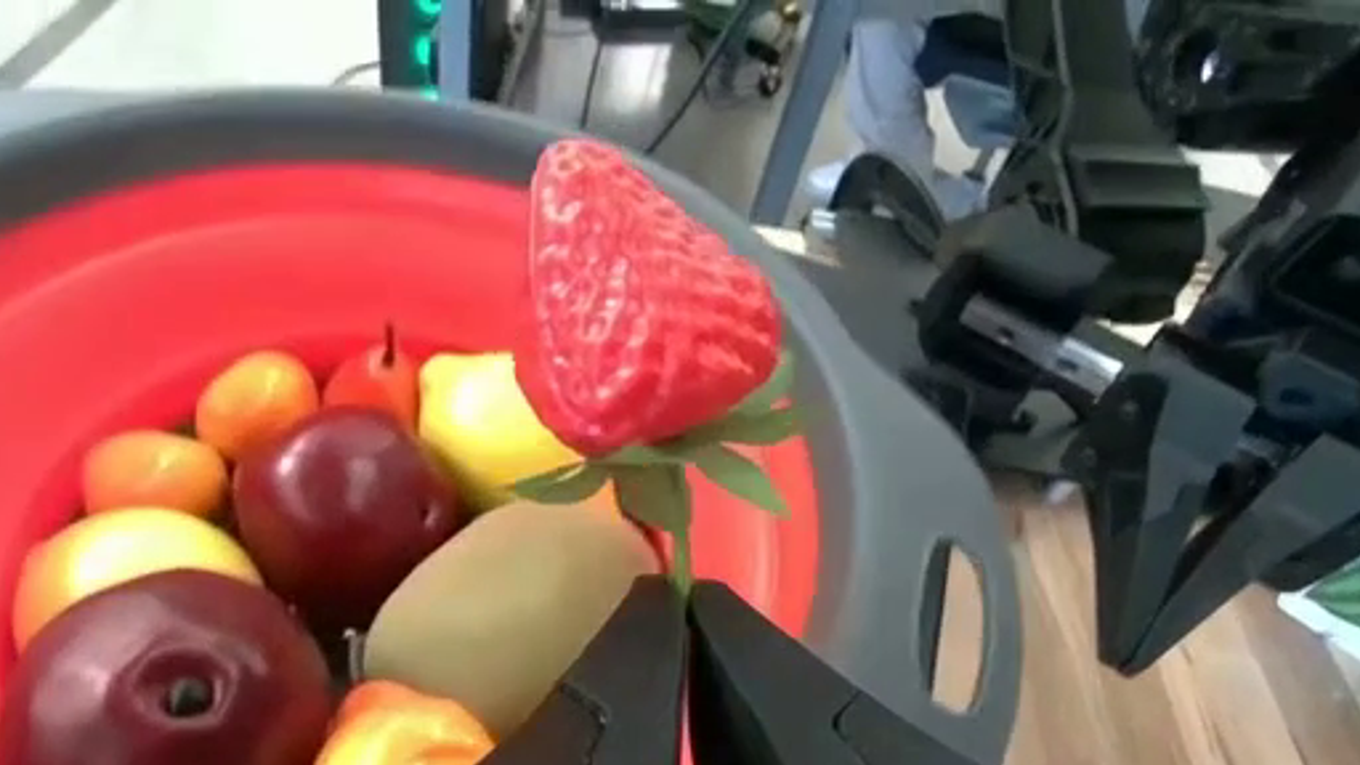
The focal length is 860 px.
Q1. Would nudging the red strawberry @ (649, 343) leftward in the camera's view give it more room from the small round orange fruit @ (261, 397)? Answer in JSON.
A1. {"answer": "no"}

Q2. Rotating the picture 90 degrees counterclockwise, which would sit farther right, the orange-yellow fruit @ (118, 545) or the small round orange fruit @ (261, 397)? Answer in JSON.
A2. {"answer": "the orange-yellow fruit"}

Q3. Which fits the blank to make this false, closer to or farther from: 'the red strawberry @ (649, 343) is ___ the camera than the small round orange fruit @ (261, 397)'? Answer in JSON.
A3. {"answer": "farther from"}

Q4. With fake shallow focus locked on the nearest part of the scene, which of the orange-yellow fruit @ (118, 545) or the red strawberry @ (649, 343) would look softer? Answer in JSON.
A4. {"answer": "the orange-yellow fruit"}

Q5. If this image had been mistakenly mirrored left-to-right, on which side of the small round orange fruit @ (261, 397) would the red strawberry @ (649, 343) appear, right or left? Answer in JSON.
A5. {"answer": "left"}

Q6. If the gripper ignored the item closer to the image's bottom edge, which of the red strawberry @ (649, 343) or the orange-yellow fruit @ (118, 545) would it pick? Answer in JSON.
A6. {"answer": "the red strawberry"}

